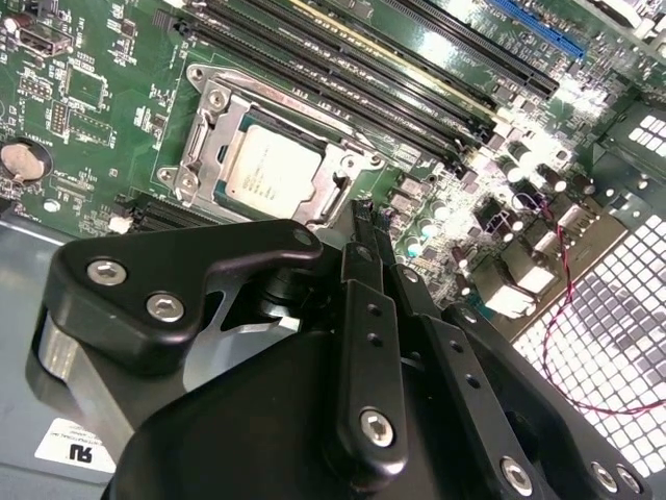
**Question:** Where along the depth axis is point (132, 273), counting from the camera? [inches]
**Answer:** 3.0 in

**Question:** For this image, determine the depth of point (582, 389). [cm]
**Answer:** 18.7 cm

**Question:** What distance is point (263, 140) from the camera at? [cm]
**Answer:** 19.6 cm

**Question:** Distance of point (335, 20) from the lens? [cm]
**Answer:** 17.3 cm

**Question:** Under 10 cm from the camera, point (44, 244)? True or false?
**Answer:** false

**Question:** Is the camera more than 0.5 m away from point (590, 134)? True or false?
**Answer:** false

